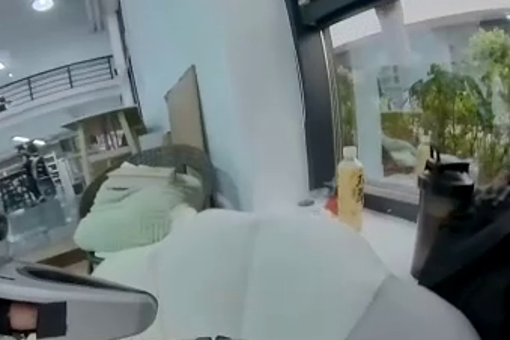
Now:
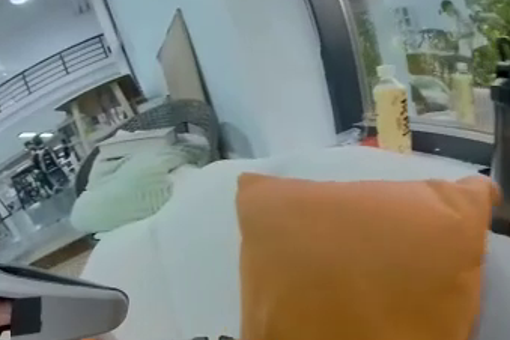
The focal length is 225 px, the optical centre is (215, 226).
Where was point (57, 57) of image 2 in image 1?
[65, 70]
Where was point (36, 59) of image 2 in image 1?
[44, 67]
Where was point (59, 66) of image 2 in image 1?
[64, 79]
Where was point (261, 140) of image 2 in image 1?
[246, 188]
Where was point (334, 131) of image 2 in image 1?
[308, 188]
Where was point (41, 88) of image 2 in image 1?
[43, 96]
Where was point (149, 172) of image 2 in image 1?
[153, 207]
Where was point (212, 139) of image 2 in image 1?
[206, 183]
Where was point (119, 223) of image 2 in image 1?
[123, 246]
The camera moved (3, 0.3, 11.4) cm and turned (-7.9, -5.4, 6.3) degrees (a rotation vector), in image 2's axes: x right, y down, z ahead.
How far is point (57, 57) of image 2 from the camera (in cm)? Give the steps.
Same point in image 1: (65, 70)
Lens distortion: too large to triangulate
Depth ≈ 448.3 cm
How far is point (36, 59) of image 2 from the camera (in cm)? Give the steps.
Same point in image 1: (44, 67)
Lens distortion: too large to triangulate
Depth ≈ 424.4 cm
